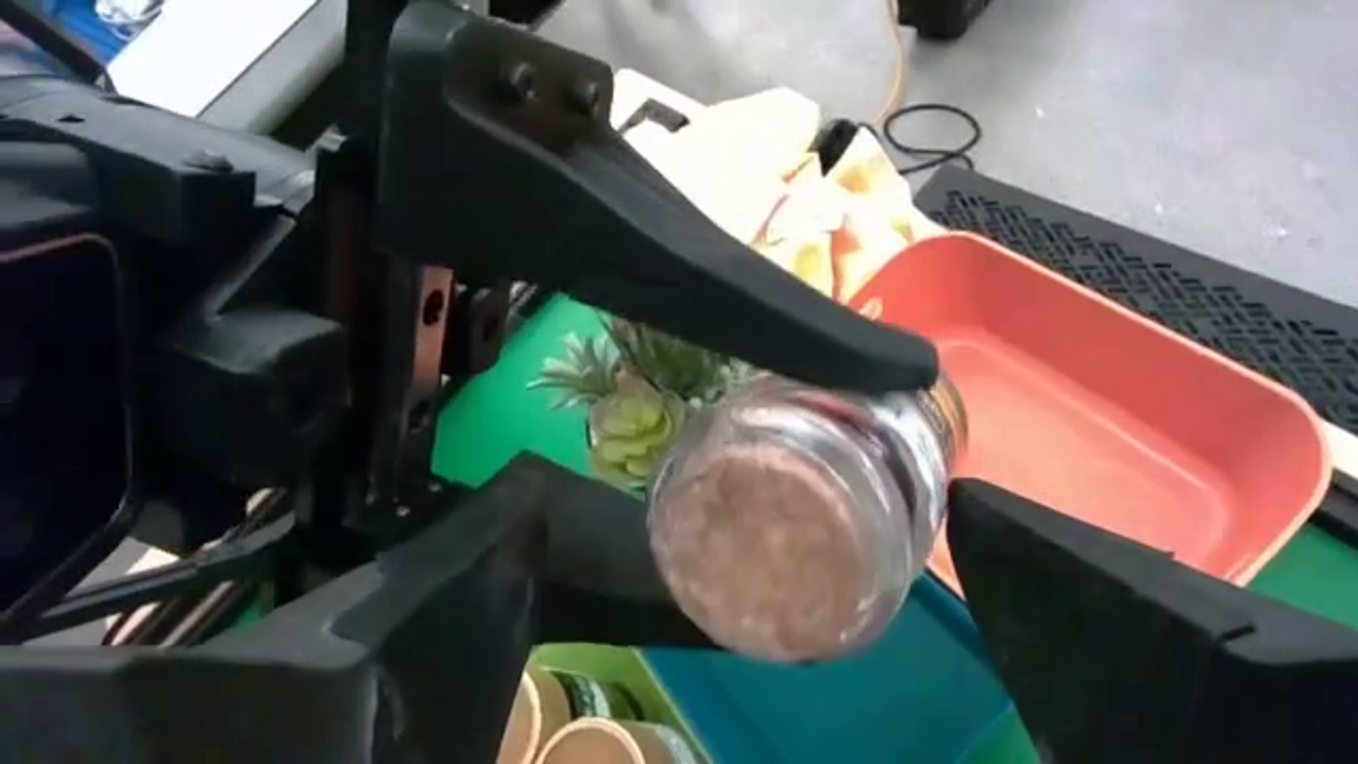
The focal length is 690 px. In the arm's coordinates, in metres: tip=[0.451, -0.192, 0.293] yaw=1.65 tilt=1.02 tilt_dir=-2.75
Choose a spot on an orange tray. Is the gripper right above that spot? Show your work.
Orange tray: at (1134, 431)
Going straight down, the gripper lands at: (756, 504)
Error right in the image ≈ 0.102 m
Error up in the image ≈ 0.128 m
Image right, in the arm's axes = (cos(yaw), sin(yaw)) = (cos(1.65), sin(1.65)) = (-0.079, 0.997)
Image up, in the arm's axes = (-sin(yaw), cos(yaw)) = (-0.997, -0.079)
Move = error right × image right + error up × image up = 0.102 × (-0.079, 0.997) + 0.128 × (-0.997, -0.079) = (-0.136, 0.092) m
Target = tip + move = (0.451, -0.192) + (-0.136, 0.092) = (0.315, -0.100) m
Length of the move = √((-0.136)² + 0.092²) = 0.164 m
Lined up (within 0.02 m)? 0.164 ≥ 0.02, so no
